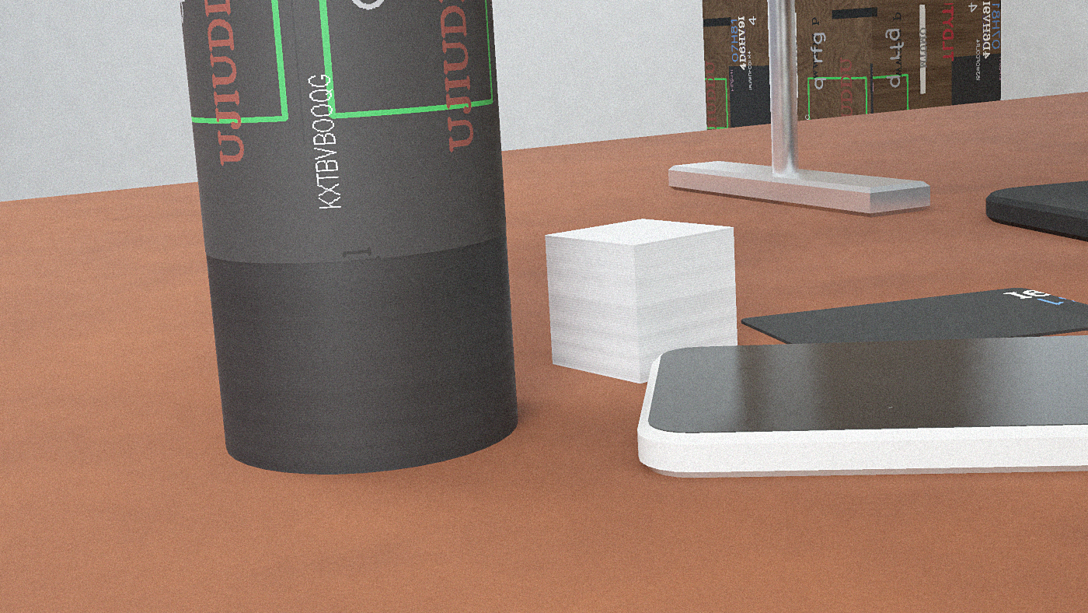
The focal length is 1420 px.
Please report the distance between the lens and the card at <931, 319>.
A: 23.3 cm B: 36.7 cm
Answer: B
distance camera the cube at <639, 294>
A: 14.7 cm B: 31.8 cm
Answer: B
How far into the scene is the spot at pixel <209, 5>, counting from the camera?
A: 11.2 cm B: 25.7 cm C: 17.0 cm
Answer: B
